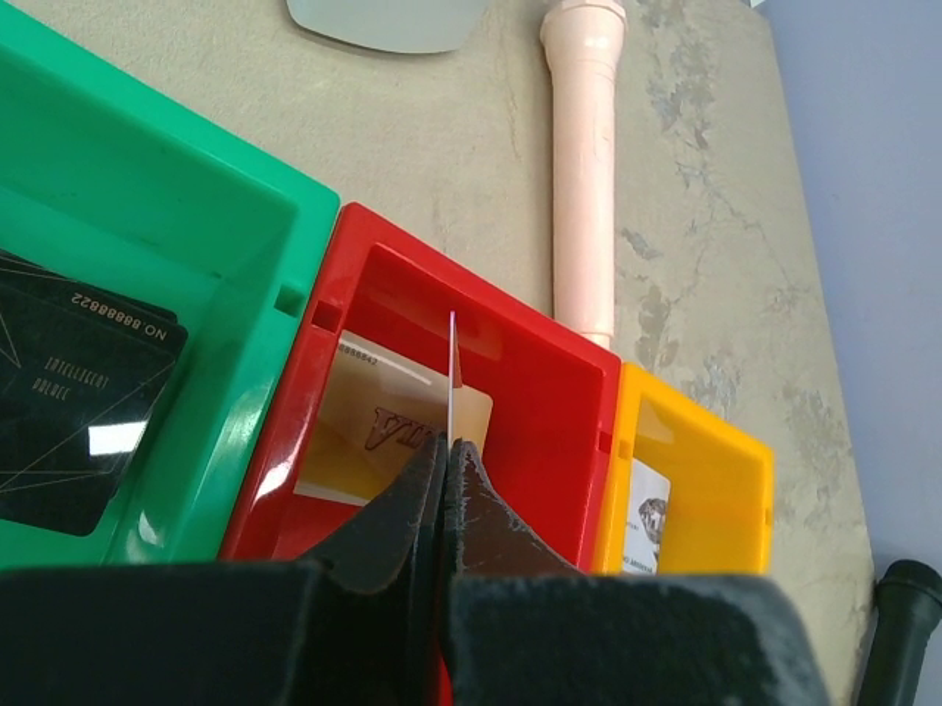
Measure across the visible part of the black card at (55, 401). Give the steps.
True size ≈ 6.4 cm
Edges: (12, 521), (97, 287)
Apparent size = √((97 − 12)² + (521 − 287)²) = 249 px
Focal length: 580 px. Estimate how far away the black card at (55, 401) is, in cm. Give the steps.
Depth = focal length × true size ÷ apparent size = 580 × 6.4 ÷ 249 = 14.9 cm
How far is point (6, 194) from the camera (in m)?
0.170
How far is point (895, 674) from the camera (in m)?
0.455
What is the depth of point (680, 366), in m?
0.384
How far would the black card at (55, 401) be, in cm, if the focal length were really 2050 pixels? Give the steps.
Depth = focal length × true size ÷ apparent size = 2050 × 6.4 ÷ 249 = 52.7 cm
